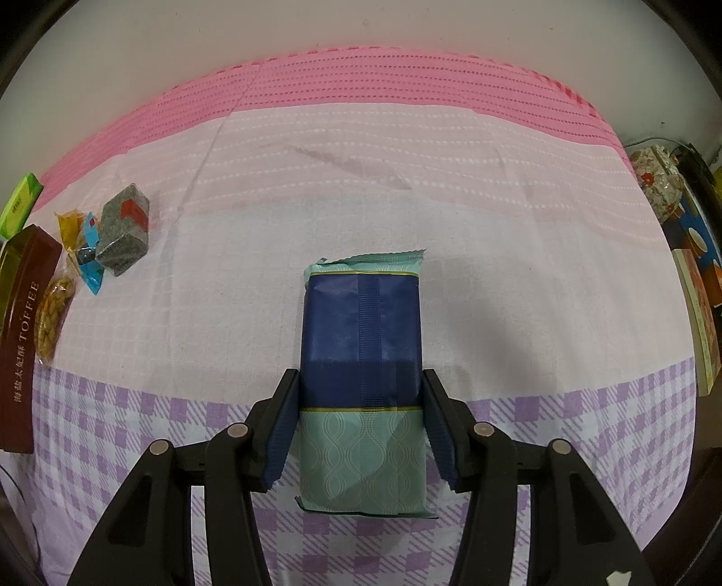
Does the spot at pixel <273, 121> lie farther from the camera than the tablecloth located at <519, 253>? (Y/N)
Y.
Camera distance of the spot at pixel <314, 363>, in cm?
Estimated at 10.9 centimetres.
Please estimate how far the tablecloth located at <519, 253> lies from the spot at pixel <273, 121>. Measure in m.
I'd say 0.209 metres.
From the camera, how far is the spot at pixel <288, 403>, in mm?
93 millimetres, roughly.
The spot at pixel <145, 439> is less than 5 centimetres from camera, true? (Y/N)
N.
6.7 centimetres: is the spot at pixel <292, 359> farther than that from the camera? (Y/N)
Y.
